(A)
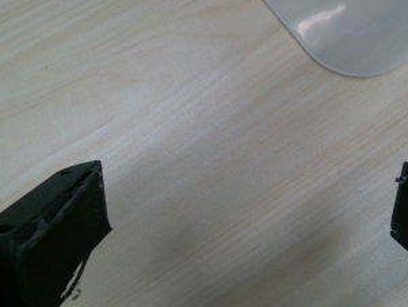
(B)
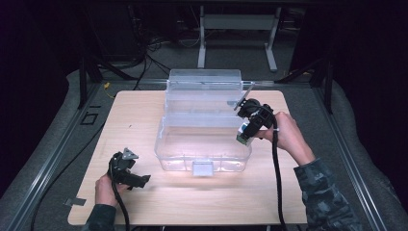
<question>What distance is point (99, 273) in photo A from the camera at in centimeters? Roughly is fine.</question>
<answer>13 cm</answer>
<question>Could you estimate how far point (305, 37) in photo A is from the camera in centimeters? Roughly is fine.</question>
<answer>14 cm</answer>
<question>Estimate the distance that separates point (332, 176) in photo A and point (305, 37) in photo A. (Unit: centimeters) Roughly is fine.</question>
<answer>7 cm</answer>
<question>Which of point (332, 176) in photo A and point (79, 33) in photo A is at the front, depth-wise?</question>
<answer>point (332, 176) in photo A</answer>
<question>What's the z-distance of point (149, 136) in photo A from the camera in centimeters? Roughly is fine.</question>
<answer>14 cm</answer>
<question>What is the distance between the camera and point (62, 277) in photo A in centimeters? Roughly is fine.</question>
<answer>7 cm</answer>
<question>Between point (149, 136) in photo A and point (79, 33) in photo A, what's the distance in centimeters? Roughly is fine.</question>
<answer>7 cm</answer>
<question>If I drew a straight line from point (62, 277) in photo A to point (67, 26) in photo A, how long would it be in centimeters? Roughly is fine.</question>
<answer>14 cm</answer>
